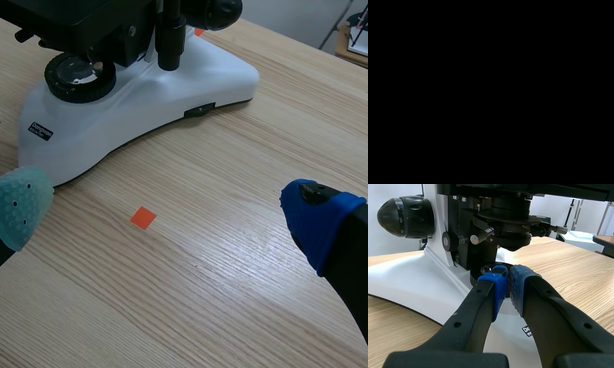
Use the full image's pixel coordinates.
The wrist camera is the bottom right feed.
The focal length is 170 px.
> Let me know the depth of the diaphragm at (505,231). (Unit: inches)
6.1 inches
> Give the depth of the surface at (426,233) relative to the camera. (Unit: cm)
23.2 centimeters
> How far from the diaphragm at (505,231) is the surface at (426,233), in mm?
126 millimeters
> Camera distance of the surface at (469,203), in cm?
18.2 centimeters
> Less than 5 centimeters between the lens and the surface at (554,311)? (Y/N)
N
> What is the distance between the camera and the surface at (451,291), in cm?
19.7 centimeters
